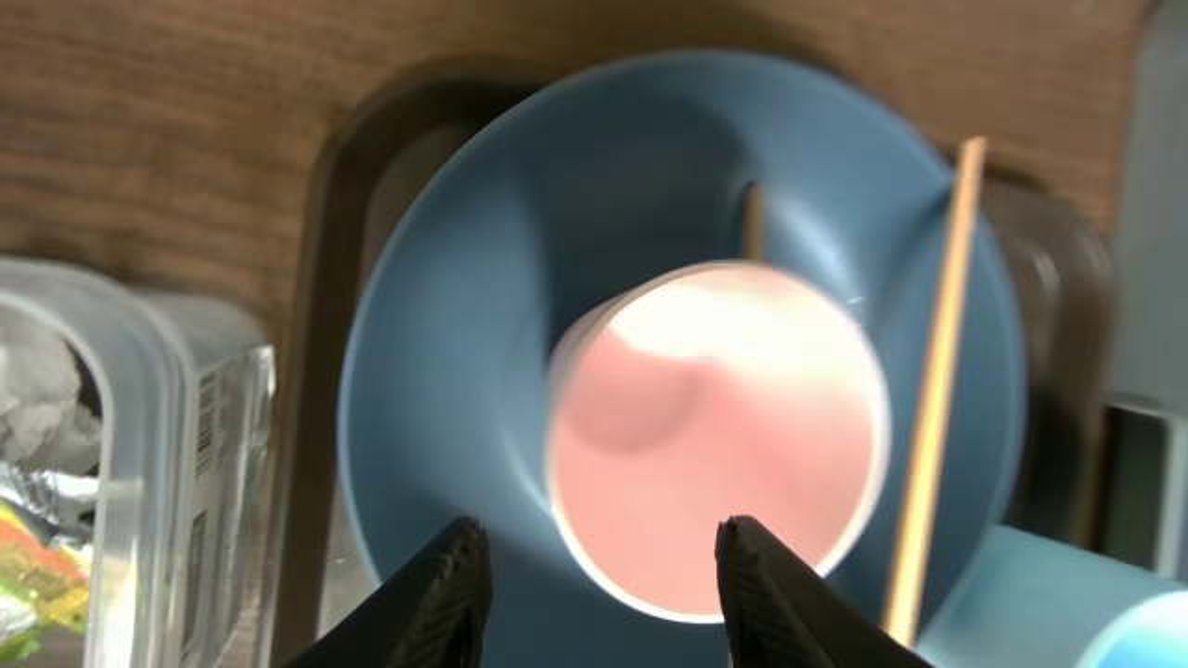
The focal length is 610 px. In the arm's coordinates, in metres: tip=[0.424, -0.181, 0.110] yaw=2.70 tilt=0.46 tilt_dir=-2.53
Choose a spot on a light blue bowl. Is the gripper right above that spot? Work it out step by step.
Light blue bowl: pixel (583, 201)
Spot straight below the gripper: (517, 415)
Error right in the picture ≈ 0.020 m
Error up in the picture ≈ 0.070 m
Picture right, in the arm's axes = (cos(yaw), sin(yaw)) = (cos(2.70), sin(2.70)) = (-0.904, 0.427)
Picture up, in the arm's axes = (-sin(yaw), cos(yaw)) = (-0.427, -0.904)
Move = error right × picture right + error up × picture up = 0.020 × (-0.904, 0.427) + 0.070 × (-0.427, -0.904) = (-0.048, -0.055) m
New position = tip + move = (0.424, -0.181) + (-0.048, -0.055) = (0.376, -0.236) m
Length of the move = √((-0.048)² + (-0.055)²) = 0.073 m
Lined up (within 0.02 m)? 0.073 ≥ 0.02, so no
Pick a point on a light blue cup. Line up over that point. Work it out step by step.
Light blue cup: pixel (1049, 609)
Spot straight below the gripper: (517, 415)
Error right in the picture ≈ 0.147 m
Error up in the picture ≈ -0.049 m
Picture right, in the arm's axes = (cos(yaw), sin(yaw)) = (cos(2.70), sin(2.70)) = (-0.904, 0.427)
Picture up, in the arm's axes = (-sin(yaw), cos(yaw)) = (-0.427, -0.904)
Move = error right × picture right + error up × picture up = 0.147 × (-0.904, 0.427) + (-0.049) × (-0.427, -0.904) = (-0.112, 0.107) m
New position = tip + move = (0.424, -0.181) + (-0.112, 0.107) = (0.312, -0.074) m
Length of the move = √((-0.112)² + 0.107²) = 0.155 m
Already lined up (within 0.02 m)? 0.155 ≥ 0.02, so no
